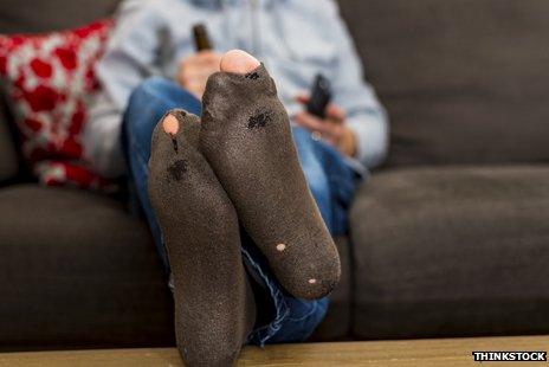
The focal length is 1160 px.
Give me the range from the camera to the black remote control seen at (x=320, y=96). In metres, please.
1.987

